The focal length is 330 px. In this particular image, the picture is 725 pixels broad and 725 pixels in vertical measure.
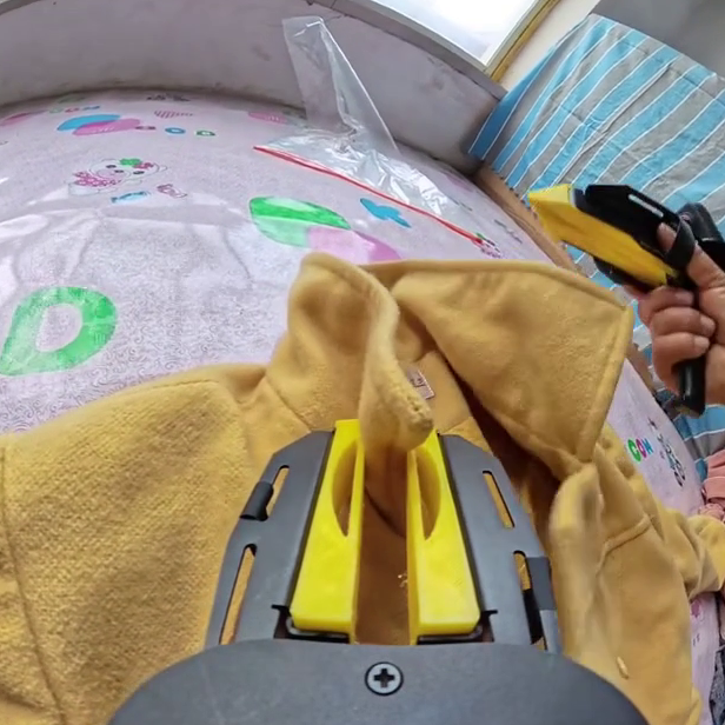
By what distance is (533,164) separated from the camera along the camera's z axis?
1.075 meters

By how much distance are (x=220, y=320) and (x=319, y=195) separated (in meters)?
0.332

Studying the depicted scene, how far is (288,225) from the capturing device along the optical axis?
38.1 centimetres

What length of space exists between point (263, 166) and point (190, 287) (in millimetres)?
354

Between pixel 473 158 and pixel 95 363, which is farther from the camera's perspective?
pixel 473 158

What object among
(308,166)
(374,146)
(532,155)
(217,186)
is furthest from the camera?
(532,155)

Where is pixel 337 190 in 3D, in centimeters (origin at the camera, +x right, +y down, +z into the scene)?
(-4.3, -29.4, 52.9)

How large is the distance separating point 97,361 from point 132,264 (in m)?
0.110

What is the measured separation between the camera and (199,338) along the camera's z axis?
0.221 m

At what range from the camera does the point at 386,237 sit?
0.477 meters

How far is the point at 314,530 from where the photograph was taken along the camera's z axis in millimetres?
73

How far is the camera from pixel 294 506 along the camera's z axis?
80mm

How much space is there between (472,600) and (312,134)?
884mm

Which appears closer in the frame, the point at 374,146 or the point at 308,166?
the point at 308,166

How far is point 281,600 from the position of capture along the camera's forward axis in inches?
2.20

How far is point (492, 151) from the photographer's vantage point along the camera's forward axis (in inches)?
49.99

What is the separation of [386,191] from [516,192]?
84.8cm

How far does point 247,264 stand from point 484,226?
74.0 centimetres

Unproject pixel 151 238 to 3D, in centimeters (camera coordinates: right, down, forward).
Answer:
(-19.8, -12.6, 27.1)

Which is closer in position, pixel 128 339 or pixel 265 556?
pixel 265 556

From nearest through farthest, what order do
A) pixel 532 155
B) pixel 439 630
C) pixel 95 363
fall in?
1. pixel 439 630
2. pixel 95 363
3. pixel 532 155

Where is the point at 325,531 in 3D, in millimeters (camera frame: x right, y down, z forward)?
(-9, 41, 73)

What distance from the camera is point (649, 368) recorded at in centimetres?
72.4
